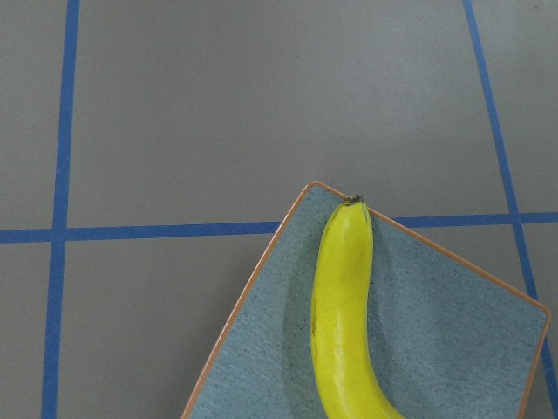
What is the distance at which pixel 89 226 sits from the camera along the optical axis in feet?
1.047

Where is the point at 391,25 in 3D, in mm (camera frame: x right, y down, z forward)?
(116, -193, 420)

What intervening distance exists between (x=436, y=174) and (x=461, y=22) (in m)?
0.184

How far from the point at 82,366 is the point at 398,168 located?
31.1cm

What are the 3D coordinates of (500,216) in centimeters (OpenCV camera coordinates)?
(21.3, 0.5, 38.9)

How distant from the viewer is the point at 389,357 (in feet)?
0.964

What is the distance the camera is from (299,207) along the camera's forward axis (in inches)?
11.43

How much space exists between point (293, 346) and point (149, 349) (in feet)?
0.366

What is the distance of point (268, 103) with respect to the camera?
1.224 ft

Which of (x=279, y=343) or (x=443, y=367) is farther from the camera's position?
(x=443, y=367)

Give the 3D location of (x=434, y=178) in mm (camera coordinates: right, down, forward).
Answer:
(148, -31, 386)

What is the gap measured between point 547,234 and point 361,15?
28.6 centimetres

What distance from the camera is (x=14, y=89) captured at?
1.096 ft

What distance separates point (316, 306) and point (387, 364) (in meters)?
0.073

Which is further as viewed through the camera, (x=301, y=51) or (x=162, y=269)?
(x=301, y=51)

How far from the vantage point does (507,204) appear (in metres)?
0.393

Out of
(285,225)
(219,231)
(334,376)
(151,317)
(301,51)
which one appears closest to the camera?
(334,376)

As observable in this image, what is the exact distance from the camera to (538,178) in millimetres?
407

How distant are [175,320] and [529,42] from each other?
47.3cm

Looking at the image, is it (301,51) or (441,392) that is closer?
(441,392)

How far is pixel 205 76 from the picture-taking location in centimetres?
36.8

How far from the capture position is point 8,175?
0.317m

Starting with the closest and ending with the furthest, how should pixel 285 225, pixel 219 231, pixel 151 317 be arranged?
pixel 285 225
pixel 151 317
pixel 219 231
